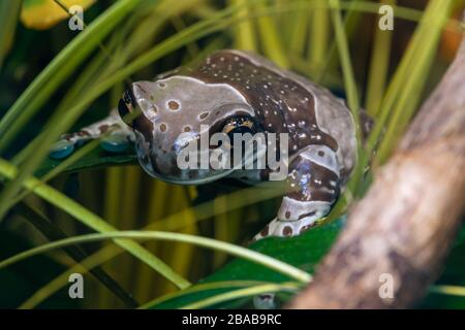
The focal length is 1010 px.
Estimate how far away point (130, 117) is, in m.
0.22
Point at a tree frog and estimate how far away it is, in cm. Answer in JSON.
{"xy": [230, 111], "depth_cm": 22.1}
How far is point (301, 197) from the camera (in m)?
0.24
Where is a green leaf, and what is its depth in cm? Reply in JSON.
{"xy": [255, 271], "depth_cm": 18.2}
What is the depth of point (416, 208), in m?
0.16
